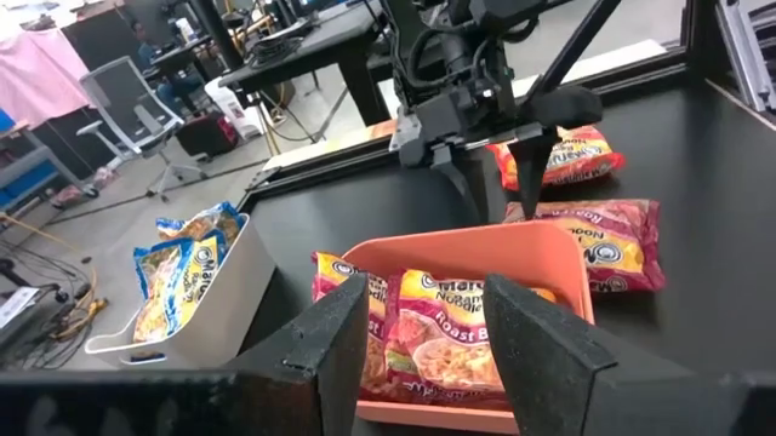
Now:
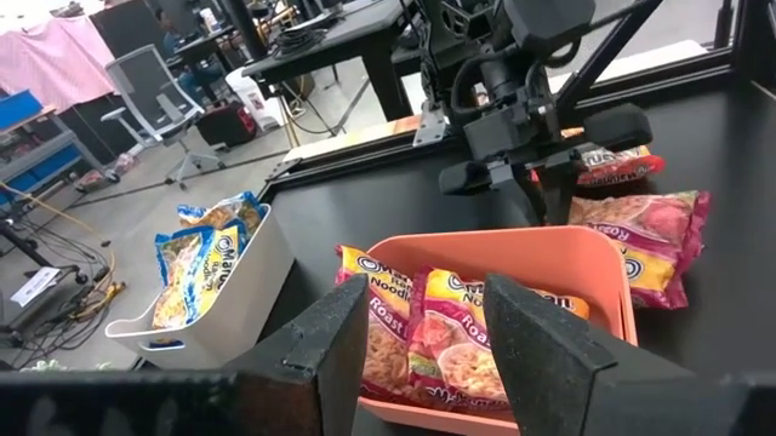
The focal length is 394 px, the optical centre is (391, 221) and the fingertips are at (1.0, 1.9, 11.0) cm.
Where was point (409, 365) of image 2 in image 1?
[386, 363]
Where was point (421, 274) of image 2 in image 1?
[395, 275]
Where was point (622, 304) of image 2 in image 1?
[582, 294]
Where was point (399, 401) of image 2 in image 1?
[379, 399]
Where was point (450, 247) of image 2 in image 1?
[421, 248]
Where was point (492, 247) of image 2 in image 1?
[461, 246]
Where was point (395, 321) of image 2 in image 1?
[372, 322]
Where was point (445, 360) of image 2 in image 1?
[420, 355]
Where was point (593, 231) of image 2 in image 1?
[555, 226]
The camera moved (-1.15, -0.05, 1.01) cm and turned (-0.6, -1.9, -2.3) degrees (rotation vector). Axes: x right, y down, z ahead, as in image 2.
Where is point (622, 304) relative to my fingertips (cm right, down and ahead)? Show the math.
Match in image 1: (582, 294)
Lens distortion: small
Without the rotation = (582, 294) rotated by (0.6, 1.9, 2.3) degrees = (595, 299)
Shift in x = 595 - 622 = -27 px
Pixels from centre = 595 - 391 = 204 px
Depth = (focal length * move right - pixels from centre * move ahead) / shift = (394 * (-1.15) - 204 * 1.01) / (-27) = (-453.1 - 206.04) / (-27) = -659.14 / (-27) = 24.4 cm
Right of the camera: about 14.5 cm
Down from the camera: about 5.2 cm
Offset = (right, down, depth) - fingertips = (14.5, 5.2, 24.4) - (1.0, 1.9, 11.0) = (13.5, 3.3, 13.4) cm
Between the fingers? no
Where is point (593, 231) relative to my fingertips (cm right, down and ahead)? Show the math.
Match in image 1: (555, 226)
Lens distortion: small
Without the rotation = (555, 226) rotated by (0.6, 1.9, 2.3) degrees = (570, 229)
Shift in x = 570 - 593 = -23 px
Pixels from centre = 570 - 391 = 179 px
Depth = (focal length * move right - pixels from centre * move ahead) / shift = (394 * (-1.15) - 179 * 1.01) / (-23) = (-453.1 - 180.79) / (-23) = -633.89 / (-23) = 27.6 cm
Right of the camera = (x - centre x) * depth / focal length = (593 - 391) * 27.6 / 394 = 14.2 cm
Down from the camera = (y - centre y) * depth / focal length = (231 - 221) * 27.6 / 394 = 0.7 cm
Offset = (right, down, depth) - fingertips = (14.2, 0.7, 27.6) - (1.0, 1.9, 11.0) = (13.2, -1.2, 16.6) cm
Between the fingers? no
